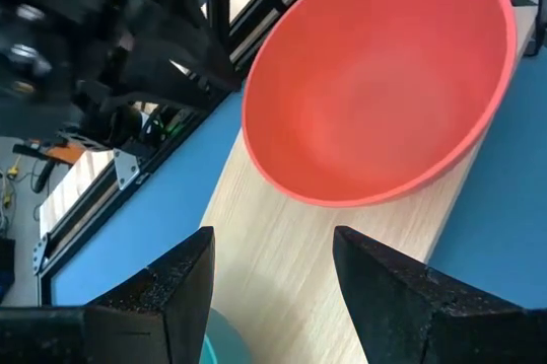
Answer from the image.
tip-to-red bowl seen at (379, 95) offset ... Right: 8.3 centimeters, up: 3.6 centimeters, forward: 13.8 centimeters
